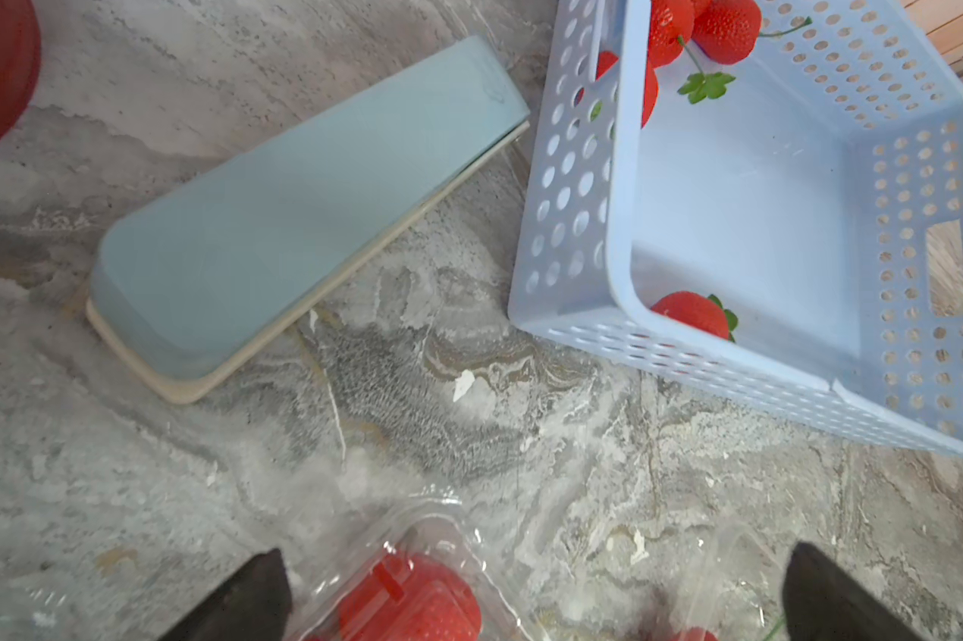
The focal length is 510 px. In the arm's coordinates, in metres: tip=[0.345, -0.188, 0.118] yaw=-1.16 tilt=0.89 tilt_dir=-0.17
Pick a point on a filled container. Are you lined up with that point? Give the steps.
Filled container: pixel (433, 524)
Going straight down, the gripper lands at: (366, 497)
Offset right in the image ≈ 0.026 m
Offset up in the image ≈ -0.011 m
Image right, in the arm's axes = (cos(yaw), sin(yaw)) = (cos(-1.16), sin(-1.16)) = (0.399, -0.917)
Image up, in the arm's axes = (-sin(yaw), cos(yaw)) = (0.917, 0.399)
Move = offset right × image right + offset up × image up = 0.026 × (0.399, -0.917) + (-0.011) × (0.917, 0.399) = (0.000, -0.028) m
New position = tip + move = (0.345, -0.188) + (0.000, -0.028) = (0.345, -0.216) m
Length of the move = √(0.000² + (-0.028)²) = 0.028 m
Lined up (within 0.02 m)? 0.028 ≥ 0.02, so no
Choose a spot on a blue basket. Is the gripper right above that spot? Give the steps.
Blue basket: pixel (575, 130)
Going straight down, the gripper lands at: (366, 497)
Offset right in the image ≈ 0.060 m
Offset up in the image ≈ 0.131 m
Image right, in the arm's axes = (cos(yaw), sin(yaw)) = (cos(-1.16), sin(-1.16)) = (0.399, -0.917)
Image up, in the arm's axes = (-sin(yaw), cos(yaw)) = (0.917, 0.399)
Move = offset right × image right + offset up × image up = 0.060 × (0.399, -0.917) + 0.131 × (0.917, 0.399) = (0.144, -0.003) m
New position = tip + move = (0.345, -0.188) + (0.144, -0.003) = (0.489, -0.191) m
Length of the move = √(0.144² + (-0.003)²) = 0.144 m
Lined up (within 0.02 m)? 0.144 ≥ 0.02, so no
